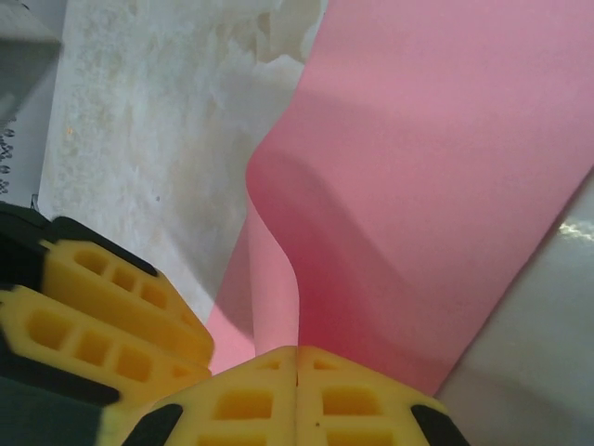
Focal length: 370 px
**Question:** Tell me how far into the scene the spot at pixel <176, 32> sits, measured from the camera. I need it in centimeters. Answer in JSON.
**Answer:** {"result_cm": 21.7}

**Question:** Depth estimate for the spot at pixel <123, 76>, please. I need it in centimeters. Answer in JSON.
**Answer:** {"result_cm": 28.5}

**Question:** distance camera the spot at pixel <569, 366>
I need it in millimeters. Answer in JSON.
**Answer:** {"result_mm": 71}

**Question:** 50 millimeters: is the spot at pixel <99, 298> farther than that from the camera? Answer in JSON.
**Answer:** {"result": true}

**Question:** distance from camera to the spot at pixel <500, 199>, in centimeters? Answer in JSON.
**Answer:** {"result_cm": 8.2}

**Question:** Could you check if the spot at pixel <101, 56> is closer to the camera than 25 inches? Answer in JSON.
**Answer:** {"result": true}

